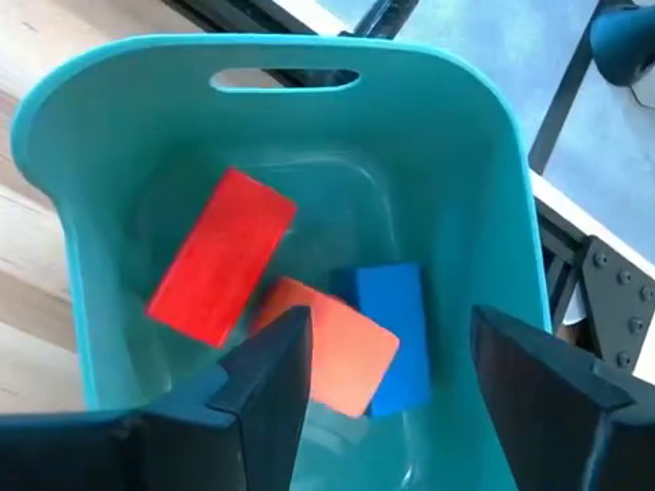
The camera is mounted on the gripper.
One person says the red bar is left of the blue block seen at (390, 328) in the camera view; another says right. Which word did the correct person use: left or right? left
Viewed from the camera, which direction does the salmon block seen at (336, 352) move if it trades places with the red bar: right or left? left
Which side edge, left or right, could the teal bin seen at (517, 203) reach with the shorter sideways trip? right
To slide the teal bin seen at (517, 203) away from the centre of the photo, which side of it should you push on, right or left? left
